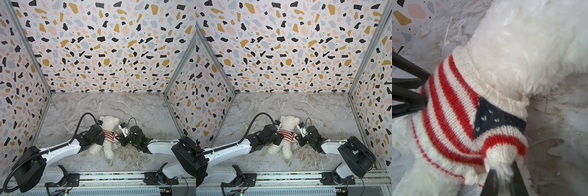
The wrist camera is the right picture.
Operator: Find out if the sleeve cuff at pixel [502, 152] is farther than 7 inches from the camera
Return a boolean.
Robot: false
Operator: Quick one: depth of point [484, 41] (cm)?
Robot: That's 10.3 centimeters.
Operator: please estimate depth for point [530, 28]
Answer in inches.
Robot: Somewhere near 3.3 inches.
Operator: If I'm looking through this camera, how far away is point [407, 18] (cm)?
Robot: Close to 52.2 centimeters.
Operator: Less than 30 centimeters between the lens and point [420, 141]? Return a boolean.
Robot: true
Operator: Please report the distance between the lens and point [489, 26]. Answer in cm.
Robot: I'd estimate 10.3 centimeters.
